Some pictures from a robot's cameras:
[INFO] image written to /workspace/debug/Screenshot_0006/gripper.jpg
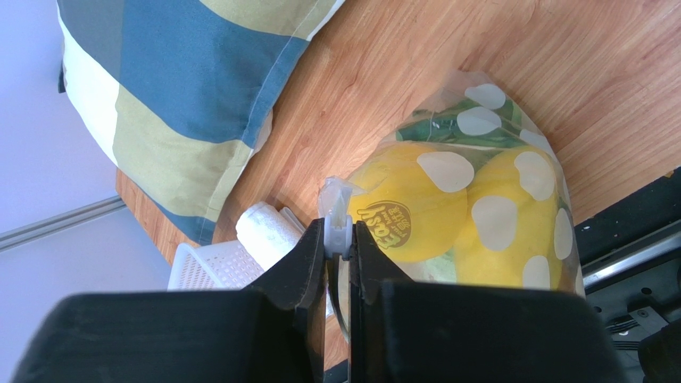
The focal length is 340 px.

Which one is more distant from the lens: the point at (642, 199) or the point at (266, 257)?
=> point at (266, 257)
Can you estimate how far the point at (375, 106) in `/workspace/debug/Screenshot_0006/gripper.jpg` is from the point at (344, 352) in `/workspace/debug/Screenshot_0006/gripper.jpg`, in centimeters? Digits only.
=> 40.3
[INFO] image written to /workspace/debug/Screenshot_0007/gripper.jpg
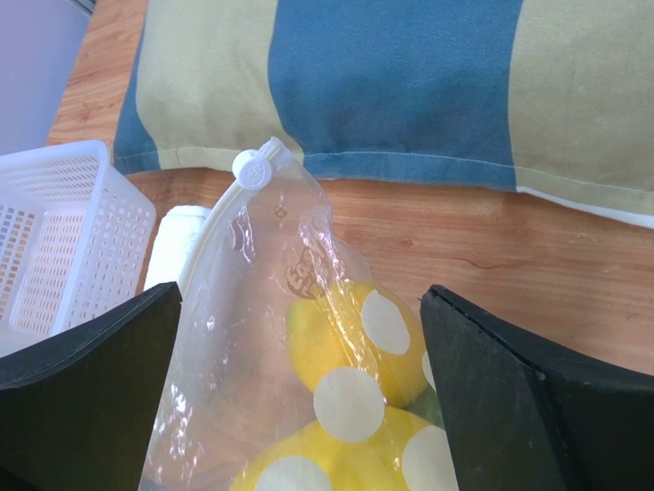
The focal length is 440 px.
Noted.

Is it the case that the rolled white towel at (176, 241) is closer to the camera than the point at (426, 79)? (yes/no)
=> no
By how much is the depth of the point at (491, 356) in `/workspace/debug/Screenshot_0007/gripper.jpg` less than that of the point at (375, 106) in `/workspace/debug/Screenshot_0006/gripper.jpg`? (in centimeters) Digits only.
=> 27.6
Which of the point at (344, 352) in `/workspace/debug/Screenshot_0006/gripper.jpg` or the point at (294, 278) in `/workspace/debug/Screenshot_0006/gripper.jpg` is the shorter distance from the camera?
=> point at (294, 278) in `/workspace/debug/Screenshot_0006/gripper.jpg`
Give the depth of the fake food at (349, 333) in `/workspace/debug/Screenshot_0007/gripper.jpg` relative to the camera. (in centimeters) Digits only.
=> 18.9
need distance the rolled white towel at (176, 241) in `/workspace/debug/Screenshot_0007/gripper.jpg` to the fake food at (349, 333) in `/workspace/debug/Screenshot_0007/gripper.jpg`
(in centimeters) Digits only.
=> 26.1
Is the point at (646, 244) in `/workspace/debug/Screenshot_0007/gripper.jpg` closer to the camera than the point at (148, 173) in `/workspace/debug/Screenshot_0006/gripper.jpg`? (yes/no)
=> yes
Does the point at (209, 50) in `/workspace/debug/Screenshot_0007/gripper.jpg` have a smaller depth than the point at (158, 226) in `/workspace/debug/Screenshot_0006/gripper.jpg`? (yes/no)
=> yes
